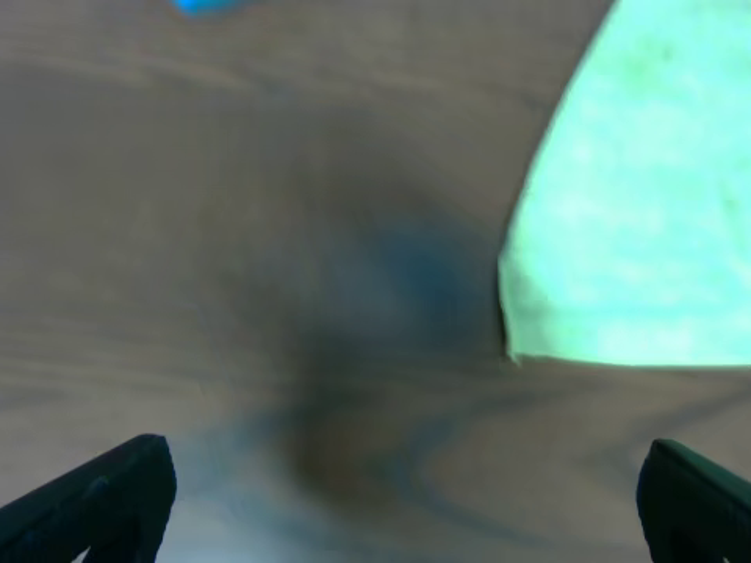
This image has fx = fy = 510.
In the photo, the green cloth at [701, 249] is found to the right of the gripper.
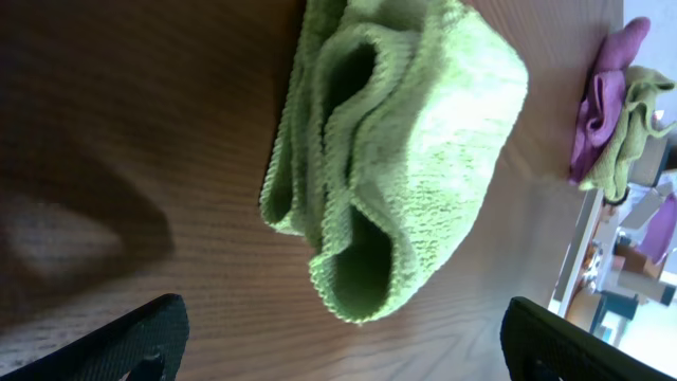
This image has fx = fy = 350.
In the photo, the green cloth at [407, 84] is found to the right of the gripper.
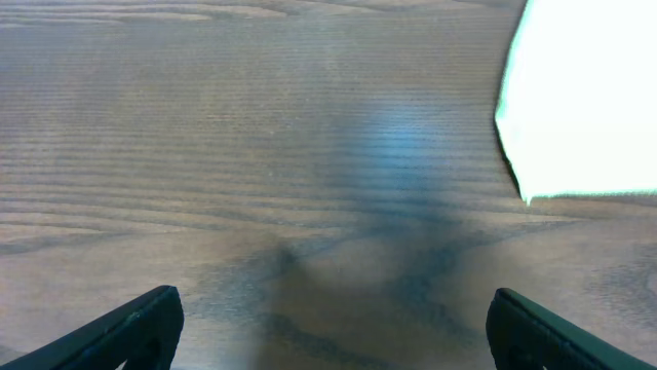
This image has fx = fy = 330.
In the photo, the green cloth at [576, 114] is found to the right of the gripper.
